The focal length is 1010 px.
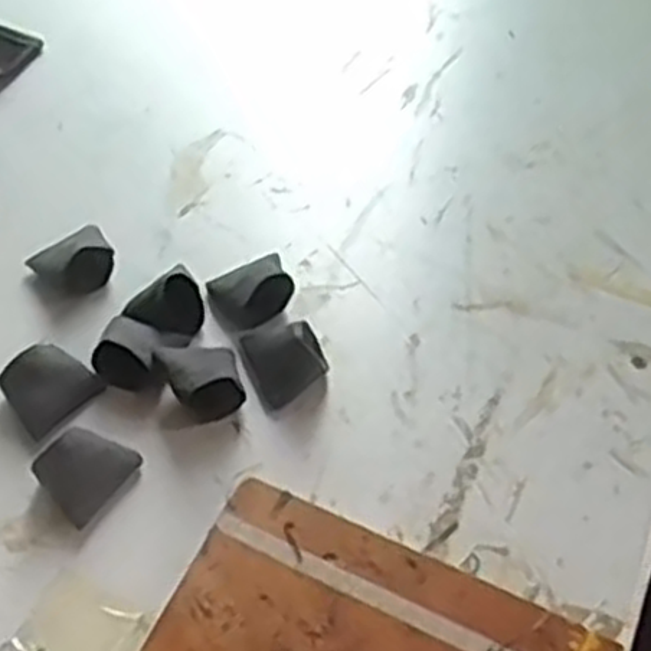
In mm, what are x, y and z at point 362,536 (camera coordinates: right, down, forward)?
(16, 92, 444)

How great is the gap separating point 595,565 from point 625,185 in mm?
245

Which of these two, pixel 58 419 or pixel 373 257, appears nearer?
pixel 58 419

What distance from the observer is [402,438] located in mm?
492

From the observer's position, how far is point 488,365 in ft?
1.69

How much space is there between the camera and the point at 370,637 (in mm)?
418

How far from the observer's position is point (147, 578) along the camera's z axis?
0.44 m

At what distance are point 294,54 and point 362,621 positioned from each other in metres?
0.38

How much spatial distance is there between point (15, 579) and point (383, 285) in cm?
23.9

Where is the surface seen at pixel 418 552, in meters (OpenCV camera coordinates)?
(0.041, 0.099, 0.445)

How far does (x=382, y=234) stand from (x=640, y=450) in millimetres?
180

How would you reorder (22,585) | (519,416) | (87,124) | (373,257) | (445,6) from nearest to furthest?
(22,585) → (519,416) → (373,257) → (87,124) → (445,6)

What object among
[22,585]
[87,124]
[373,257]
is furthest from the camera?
[87,124]

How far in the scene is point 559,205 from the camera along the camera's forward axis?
0.58 meters

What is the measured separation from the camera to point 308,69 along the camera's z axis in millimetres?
644

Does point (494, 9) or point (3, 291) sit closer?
point (3, 291)

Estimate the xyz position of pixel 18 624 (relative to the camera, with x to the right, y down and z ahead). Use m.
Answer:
(-0.131, 0.127, 0.425)

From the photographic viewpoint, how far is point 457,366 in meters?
0.52

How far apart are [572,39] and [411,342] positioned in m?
0.26

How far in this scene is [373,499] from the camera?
0.47 metres

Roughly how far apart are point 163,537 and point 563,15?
0.42m

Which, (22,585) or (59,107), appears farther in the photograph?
(59,107)

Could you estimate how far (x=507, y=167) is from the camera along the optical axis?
0.60m
